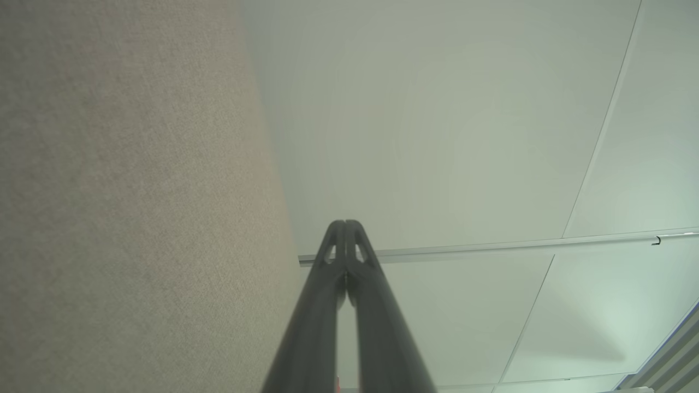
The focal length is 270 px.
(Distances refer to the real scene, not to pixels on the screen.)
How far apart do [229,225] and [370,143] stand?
1.412 feet

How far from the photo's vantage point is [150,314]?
0.181 m

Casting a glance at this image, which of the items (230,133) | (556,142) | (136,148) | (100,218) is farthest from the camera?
(556,142)

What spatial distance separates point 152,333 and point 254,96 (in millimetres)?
328

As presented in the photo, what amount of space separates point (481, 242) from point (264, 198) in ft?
2.149

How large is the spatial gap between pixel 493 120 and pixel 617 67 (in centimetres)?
26.7

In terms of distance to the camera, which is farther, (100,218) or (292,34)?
(292,34)

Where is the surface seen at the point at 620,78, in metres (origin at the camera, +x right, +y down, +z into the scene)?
(0.588, -0.287, 0.550)

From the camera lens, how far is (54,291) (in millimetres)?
125

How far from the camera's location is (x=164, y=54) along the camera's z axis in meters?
0.202

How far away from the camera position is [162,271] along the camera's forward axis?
19.2cm

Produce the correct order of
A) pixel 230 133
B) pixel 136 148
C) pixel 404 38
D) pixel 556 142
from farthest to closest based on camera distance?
pixel 556 142
pixel 404 38
pixel 230 133
pixel 136 148

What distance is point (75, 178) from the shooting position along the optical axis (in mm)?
134

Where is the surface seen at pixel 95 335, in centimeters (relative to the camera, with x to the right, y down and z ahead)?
(-14.5, 7.2, 14.4)

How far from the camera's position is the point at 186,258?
0.709ft

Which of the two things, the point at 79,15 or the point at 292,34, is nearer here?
the point at 79,15

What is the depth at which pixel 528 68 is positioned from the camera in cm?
55.2

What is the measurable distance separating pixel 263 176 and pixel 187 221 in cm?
19.2

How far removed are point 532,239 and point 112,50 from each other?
94.2 cm

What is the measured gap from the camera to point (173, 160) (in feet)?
0.683

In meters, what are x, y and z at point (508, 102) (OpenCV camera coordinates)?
(0.357, -0.243, 0.593)

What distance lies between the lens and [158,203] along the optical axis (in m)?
0.190

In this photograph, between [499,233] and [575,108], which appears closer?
[575,108]
